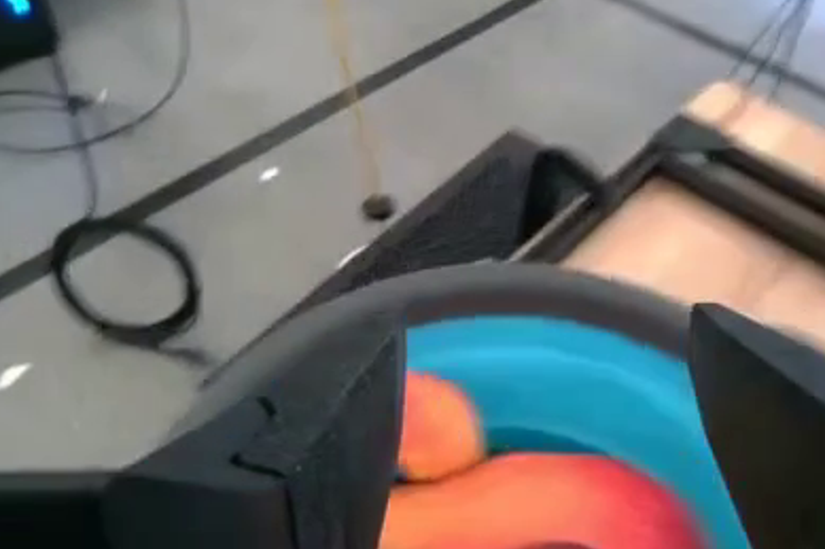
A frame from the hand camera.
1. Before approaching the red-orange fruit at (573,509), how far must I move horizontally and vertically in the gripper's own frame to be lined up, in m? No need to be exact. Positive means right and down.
(0.02, 0.09)
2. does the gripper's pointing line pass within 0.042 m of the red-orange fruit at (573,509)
no
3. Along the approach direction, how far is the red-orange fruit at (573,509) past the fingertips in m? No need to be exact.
0.06
